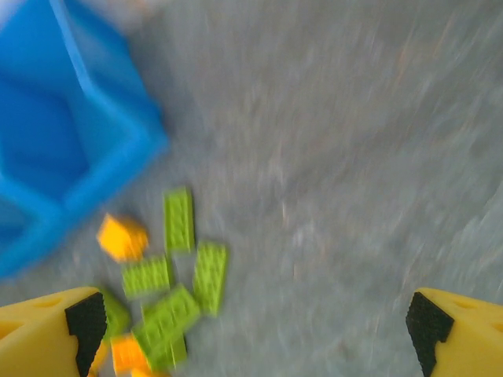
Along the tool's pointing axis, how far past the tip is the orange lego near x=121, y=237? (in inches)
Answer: 8.1 in.
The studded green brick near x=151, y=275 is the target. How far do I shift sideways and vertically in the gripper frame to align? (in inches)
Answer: 4.5 in left and 6.4 in down.
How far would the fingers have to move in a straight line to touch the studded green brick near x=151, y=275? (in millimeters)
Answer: 273 mm.
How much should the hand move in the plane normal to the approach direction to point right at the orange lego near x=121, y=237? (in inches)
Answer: 5.7 in left and 4.9 in down.
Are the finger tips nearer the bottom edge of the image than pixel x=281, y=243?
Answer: Yes.
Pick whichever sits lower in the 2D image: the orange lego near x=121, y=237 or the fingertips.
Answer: The fingertips.
